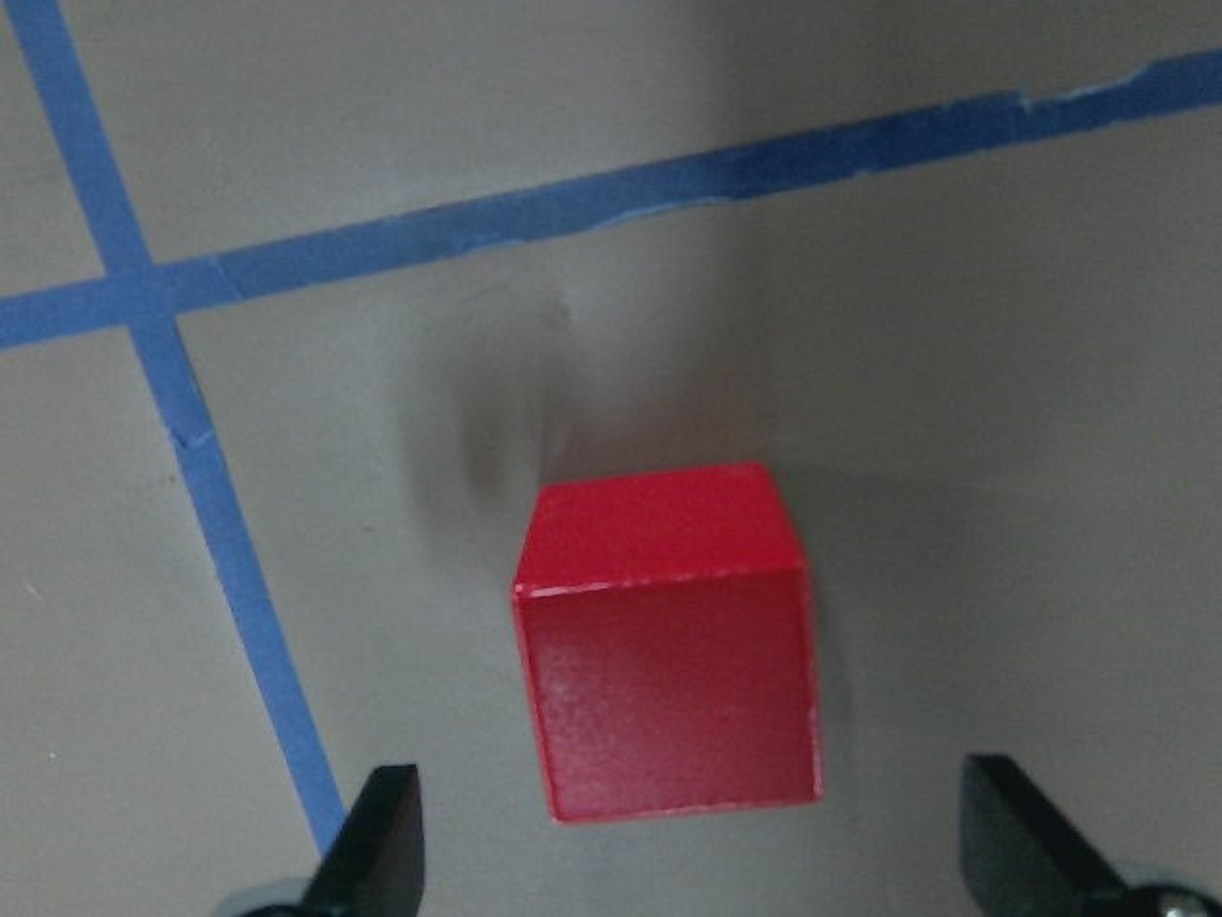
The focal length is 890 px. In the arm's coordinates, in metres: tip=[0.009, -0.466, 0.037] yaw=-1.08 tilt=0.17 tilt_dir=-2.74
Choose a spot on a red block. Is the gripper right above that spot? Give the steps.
Red block: pixel (659, 583)
Going straight down, the gripper lands at: (684, 779)
Offset right in the picture: about -0.004 m
Offset up in the picture: about 0.041 m
Picture right, in the arm's axes = (cos(yaw), sin(yaw)) = (cos(-1.08), sin(-1.08)) = (0.471, -0.882)
Picture up, in the arm's axes = (-sin(yaw), cos(yaw)) = (0.882, 0.471)
Move = offset right * picture right + offset up * picture up = -0.004 * (0.471, -0.882) + 0.041 * (0.882, 0.471) = (0.034, 0.023) m
New position = tip + move = (0.009, -0.466) + (0.034, 0.023) = (0.043, -0.443) m
Distance to move = sqrt(0.034^2 + 0.023^2) = 0.041 m
Lined up (within 0.02 m)? 0.041 >= 0.02, so no
